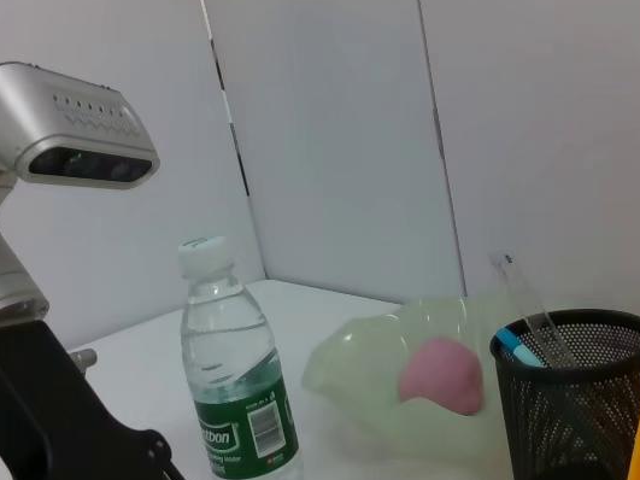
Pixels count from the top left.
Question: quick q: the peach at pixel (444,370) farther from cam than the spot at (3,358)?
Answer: yes

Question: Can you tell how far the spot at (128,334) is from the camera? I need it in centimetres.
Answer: It's 92.9cm away.

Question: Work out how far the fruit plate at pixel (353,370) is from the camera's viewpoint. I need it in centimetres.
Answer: That's 58.2cm.

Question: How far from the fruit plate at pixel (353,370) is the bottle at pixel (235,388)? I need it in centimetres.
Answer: roughly 16.0cm

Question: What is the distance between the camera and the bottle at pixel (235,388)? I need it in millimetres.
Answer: It's roughly 444mm from the lens.

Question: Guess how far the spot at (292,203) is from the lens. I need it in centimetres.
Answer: 95.6cm from the camera.

